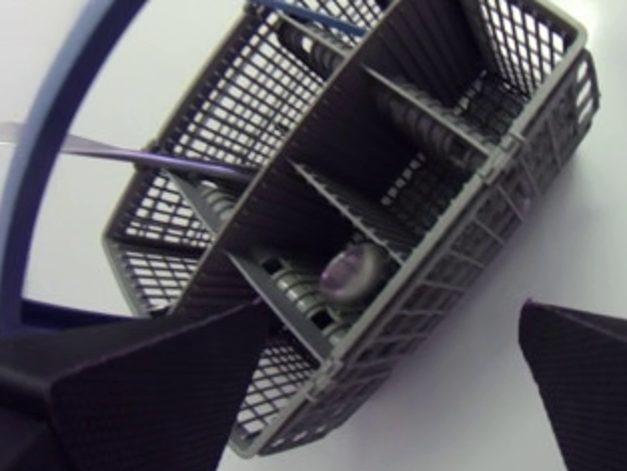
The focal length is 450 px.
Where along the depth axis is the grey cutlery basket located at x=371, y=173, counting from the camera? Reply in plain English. Around 241 millimeters.
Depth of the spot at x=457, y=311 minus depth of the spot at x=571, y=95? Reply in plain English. The spot at x=457, y=311 is farther by 109 millimeters.
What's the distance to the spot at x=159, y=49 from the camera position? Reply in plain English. It's about 439 millimeters away.
